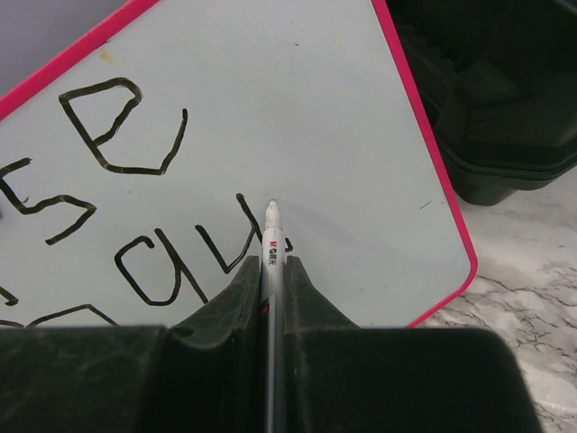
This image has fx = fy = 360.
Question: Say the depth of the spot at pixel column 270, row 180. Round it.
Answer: The spot at pixel column 270, row 180 appears at a camera distance of 19 centimetres.

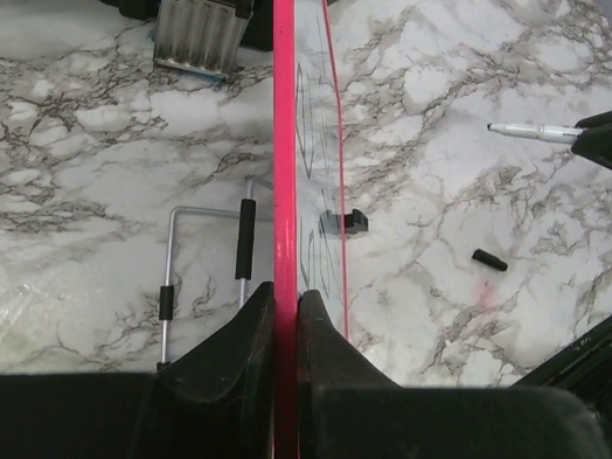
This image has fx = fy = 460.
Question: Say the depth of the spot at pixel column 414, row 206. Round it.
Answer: The spot at pixel column 414, row 206 appears at a camera distance of 47 centimetres.

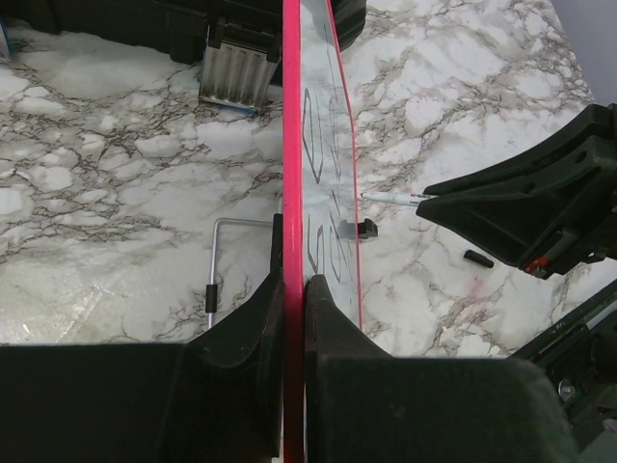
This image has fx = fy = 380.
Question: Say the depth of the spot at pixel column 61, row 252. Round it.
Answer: The spot at pixel column 61, row 252 appears at a camera distance of 32 centimetres.

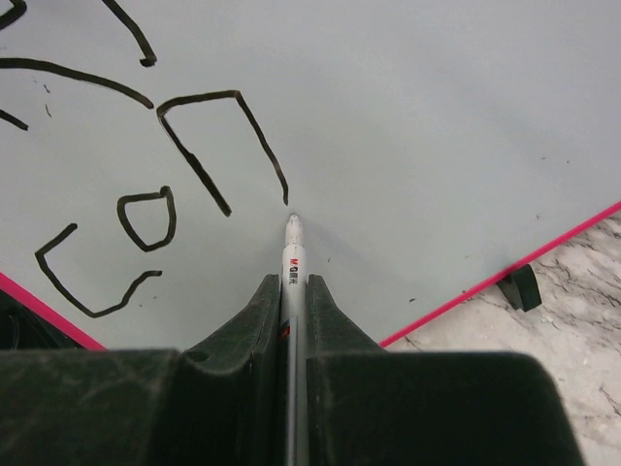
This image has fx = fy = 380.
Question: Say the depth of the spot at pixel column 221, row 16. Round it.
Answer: The spot at pixel column 221, row 16 appears at a camera distance of 14 centimetres.

